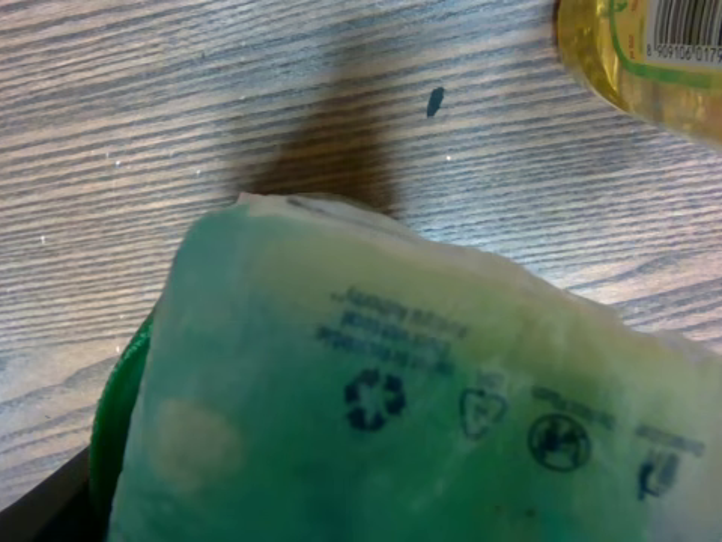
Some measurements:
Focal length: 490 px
(1) Which of the two, the point at (375,154) or the point at (80,375), is further from the camera?
a) the point at (375,154)
b) the point at (80,375)
Solution: b)
(2) From where this photo was taken, how far away is the point at (479,130)?
a) 6.0 inches
b) 12.1 inches
c) 2.9 inches
d) 24.8 inches
Solution: a)
(3) Calculate the distance from the point at (89,509) to the point at (80,375).
a) 28.2 inches
b) 13.3 inches
c) 6.3 inches
d) 59.7 inches
Solution: c)
(4) Length of the straight line joining the point at (653,119) and the point at (375,154)?
a) 10.8 inches
b) 2.9 inches
c) 1.5 inches
d) 5.6 inches
Solution: b)
(5) What's the spatial distance between the point at (650,116) and the point at (479,130)?
a) 0.7 inches
b) 1.1 inches
c) 1.9 inches
d) 0.4 inches
Solution: c)
(6) Camera-wise, the point at (420,163) or the point at (650,116), which is closer?
a) the point at (420,163)
b) the point at (650,116)
Solution: b)
(7) I want to know how far the point at (653,119) is from the camera.
a) 8.8 inches
b) 4.4 inches
c) 17.5 inches
d) 34.8 inches
Solution: b)
